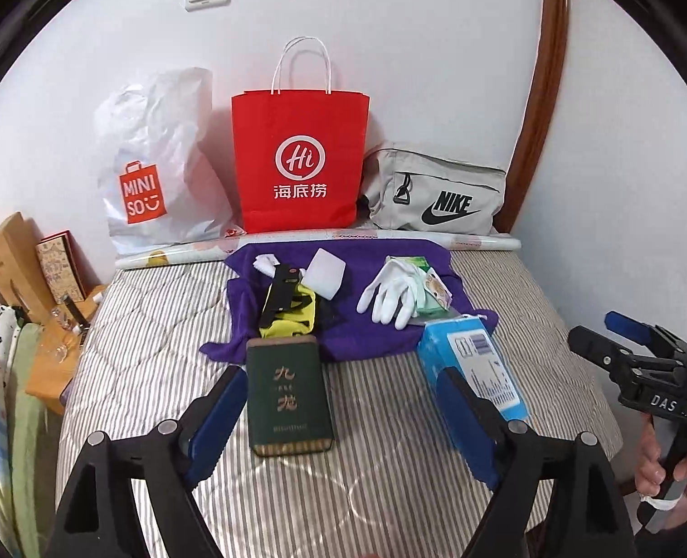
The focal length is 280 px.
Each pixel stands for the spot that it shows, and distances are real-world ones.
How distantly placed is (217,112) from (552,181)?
2.696 ft

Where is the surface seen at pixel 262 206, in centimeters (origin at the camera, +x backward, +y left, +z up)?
(-50.1, 15.2, 13.8)

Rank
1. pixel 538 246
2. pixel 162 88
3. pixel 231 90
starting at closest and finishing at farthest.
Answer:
1. pixel 162 88
2. pixel 231 90
3. pixel 538 246

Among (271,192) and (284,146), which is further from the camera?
(271,192)

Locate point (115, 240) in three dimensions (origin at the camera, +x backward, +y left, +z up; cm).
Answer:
(-40.5, 44.4, 8.4)

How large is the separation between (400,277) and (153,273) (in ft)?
1.418

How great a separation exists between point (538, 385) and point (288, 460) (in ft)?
1.248

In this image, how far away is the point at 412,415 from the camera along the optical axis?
0.302 meters

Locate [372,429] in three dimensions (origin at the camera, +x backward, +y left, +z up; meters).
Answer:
(-0.286, -0.034, -0.172)

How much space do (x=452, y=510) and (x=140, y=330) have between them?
48.8cm

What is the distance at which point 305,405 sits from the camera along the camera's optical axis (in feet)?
0.786

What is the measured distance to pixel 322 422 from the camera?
0.756 ft

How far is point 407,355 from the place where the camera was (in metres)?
0.368

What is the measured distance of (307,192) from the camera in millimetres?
496

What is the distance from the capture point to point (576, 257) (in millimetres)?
518

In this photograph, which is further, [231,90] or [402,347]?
[231,90]

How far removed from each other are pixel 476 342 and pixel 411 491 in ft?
0.650

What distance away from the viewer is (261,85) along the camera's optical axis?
43.7 cm

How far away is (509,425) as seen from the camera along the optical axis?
0.223ft

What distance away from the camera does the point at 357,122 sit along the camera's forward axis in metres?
0.423

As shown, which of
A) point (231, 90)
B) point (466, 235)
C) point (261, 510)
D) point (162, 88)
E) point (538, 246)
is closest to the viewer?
point (261, 510)

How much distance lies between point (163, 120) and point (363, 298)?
421 mm

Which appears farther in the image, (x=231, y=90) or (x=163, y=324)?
(x=231, y=90)
